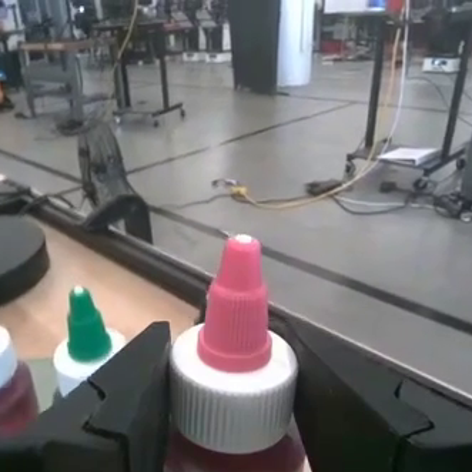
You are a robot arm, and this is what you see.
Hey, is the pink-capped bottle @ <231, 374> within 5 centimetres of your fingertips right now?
Yes.

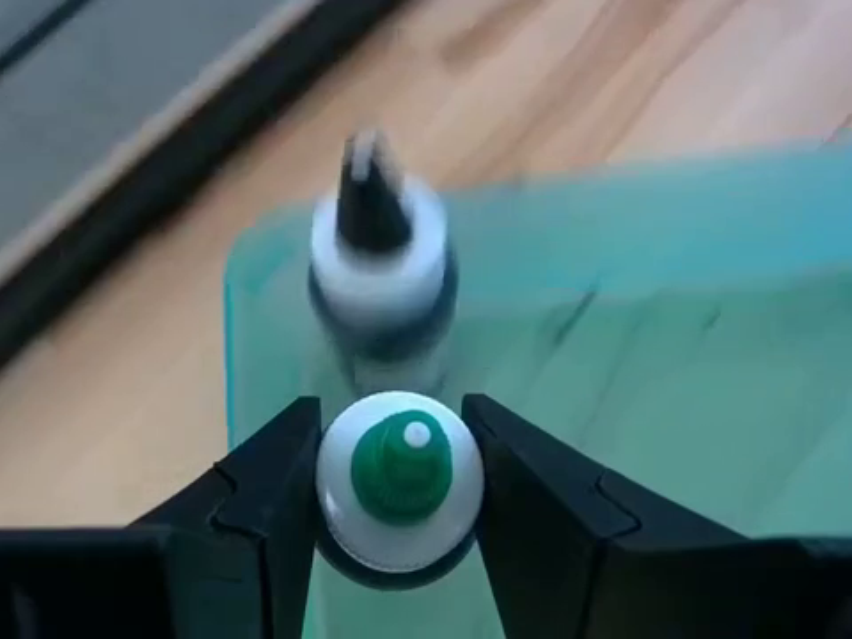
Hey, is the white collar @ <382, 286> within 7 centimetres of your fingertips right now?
Yes.

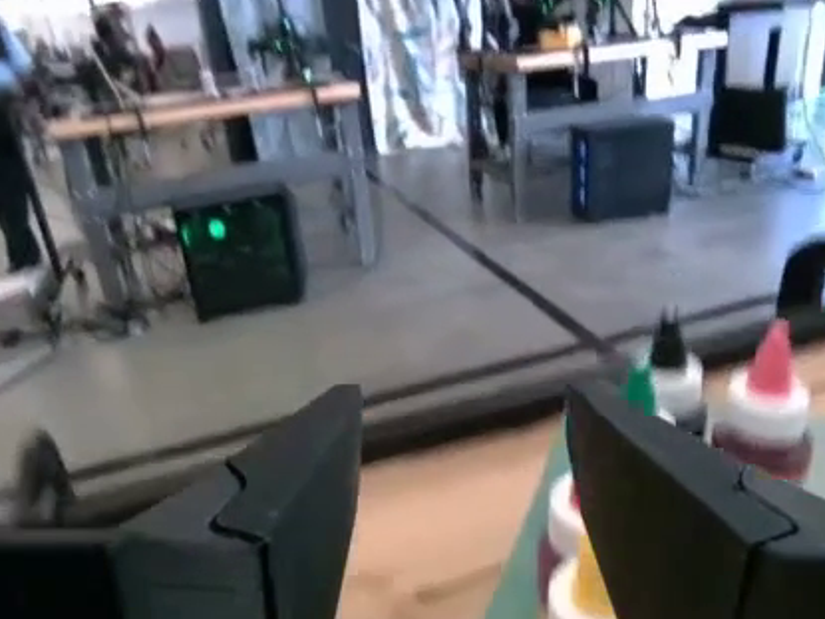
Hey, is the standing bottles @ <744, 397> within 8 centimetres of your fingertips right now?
No.

